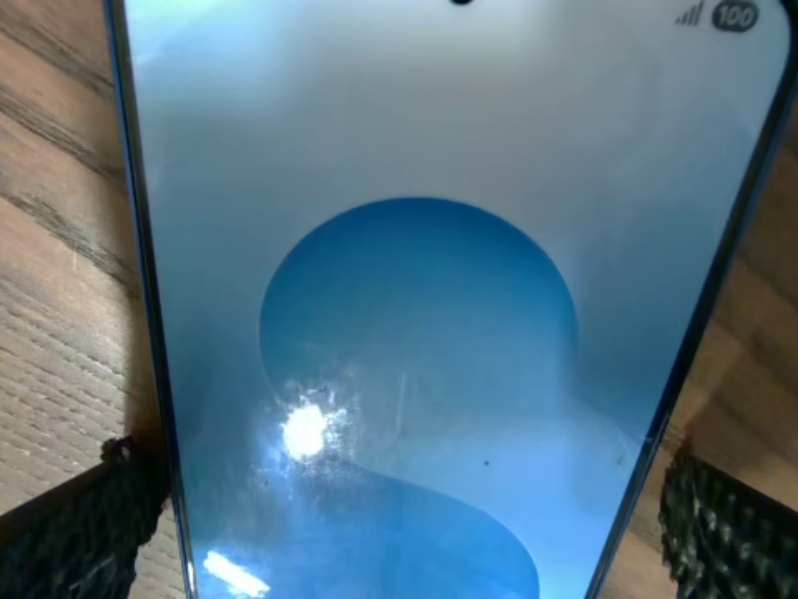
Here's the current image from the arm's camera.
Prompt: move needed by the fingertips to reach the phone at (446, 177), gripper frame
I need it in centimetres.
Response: Right: 0.6cm; up: 5.7cm; back: 0.5cm.

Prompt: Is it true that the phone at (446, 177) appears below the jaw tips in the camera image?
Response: No.

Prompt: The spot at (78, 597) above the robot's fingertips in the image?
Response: No.

